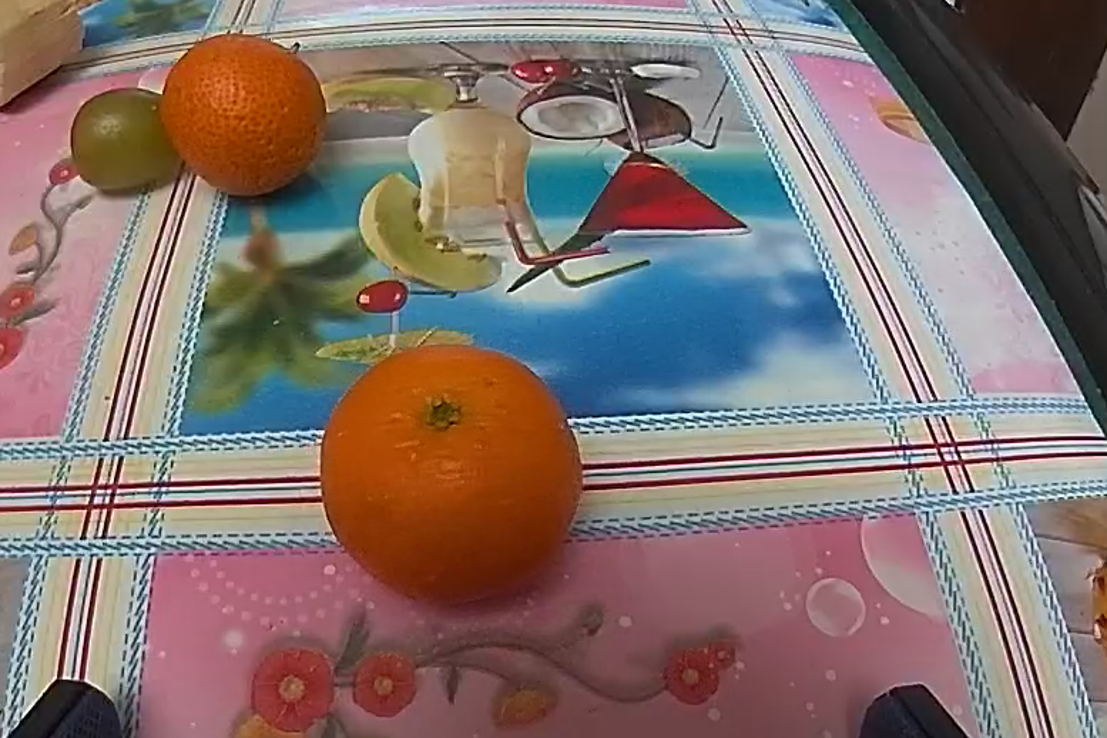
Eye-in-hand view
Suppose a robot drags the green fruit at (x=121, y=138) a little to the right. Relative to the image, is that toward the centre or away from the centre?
Toward the centre
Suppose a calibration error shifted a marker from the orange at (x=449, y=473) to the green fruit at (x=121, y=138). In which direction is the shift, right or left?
Left
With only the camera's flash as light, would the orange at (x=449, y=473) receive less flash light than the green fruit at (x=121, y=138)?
No
